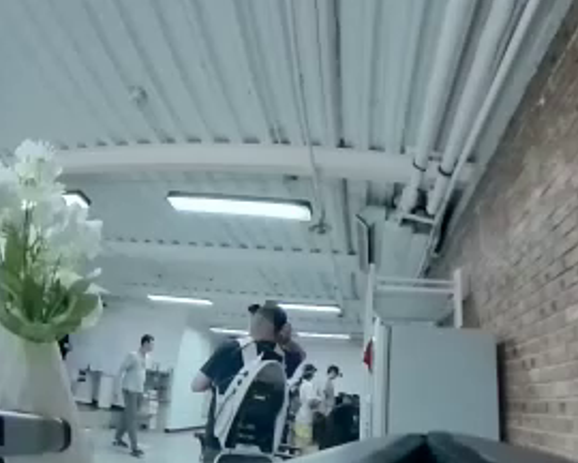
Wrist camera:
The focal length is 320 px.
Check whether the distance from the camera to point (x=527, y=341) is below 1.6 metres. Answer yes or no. Yes
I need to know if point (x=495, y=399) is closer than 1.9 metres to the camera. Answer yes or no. Yes
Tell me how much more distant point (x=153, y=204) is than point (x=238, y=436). Approx. 2.24 metres
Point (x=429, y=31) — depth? Approx. 1.46 metres
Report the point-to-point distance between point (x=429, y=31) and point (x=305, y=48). Approx. 0.68 metres
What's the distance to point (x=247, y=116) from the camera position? Approx. 2.35 metres
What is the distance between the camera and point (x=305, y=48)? Approx. 1.75 metres
